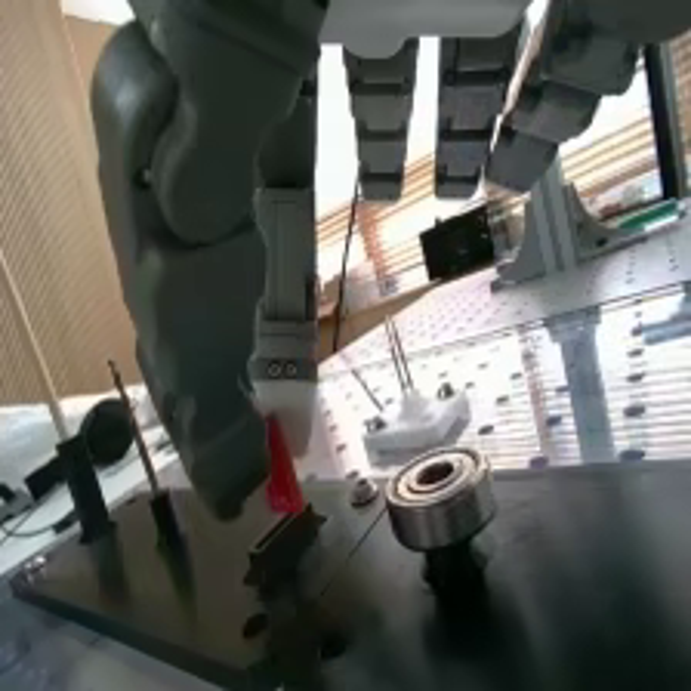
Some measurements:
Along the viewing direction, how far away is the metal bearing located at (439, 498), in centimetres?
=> 8.6 centimetres or so.
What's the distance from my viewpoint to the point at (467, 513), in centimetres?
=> Around 8.5 centimetres.
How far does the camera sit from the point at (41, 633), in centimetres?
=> It's roughly 16.2 centimetres from the lens.
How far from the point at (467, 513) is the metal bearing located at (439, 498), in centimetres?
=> Straight line: 0.6 centimetres.
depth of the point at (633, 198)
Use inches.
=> It's 85.5 inches away.
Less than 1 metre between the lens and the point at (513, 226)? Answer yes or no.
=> no
